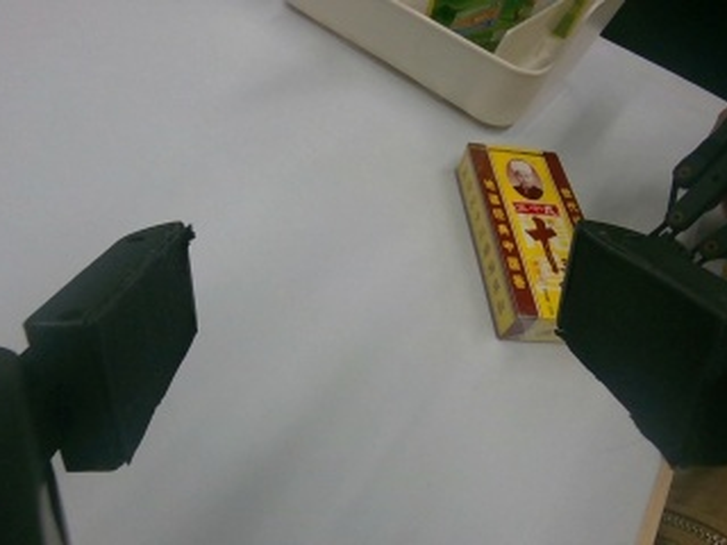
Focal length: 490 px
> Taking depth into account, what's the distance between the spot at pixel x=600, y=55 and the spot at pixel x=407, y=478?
The distance from the spot at pixel x=600, y=55 to the spot at pixel x=407, y=478 is 426 mm.
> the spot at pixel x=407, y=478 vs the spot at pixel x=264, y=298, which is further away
Between the spot at pixel x=407, y=478 and the spot at pixel x=264, y=298, the more distant from the lens is the spot at pixel x=264, y=298.
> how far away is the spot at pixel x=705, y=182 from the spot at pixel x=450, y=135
The segment joining the spot at pixel x=450, y=135 and the spot at pixel x=705, y=182 has a length of 150 mm.
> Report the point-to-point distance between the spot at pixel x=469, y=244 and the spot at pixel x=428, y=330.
The distance from the spot at pixel x=469, y=244 to the spot at pixel x=428, y=330 is 66 mm.
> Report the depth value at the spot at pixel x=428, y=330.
In camera coordinates, the spot at pixel x=428, y=330 has a depth of 242 mm.
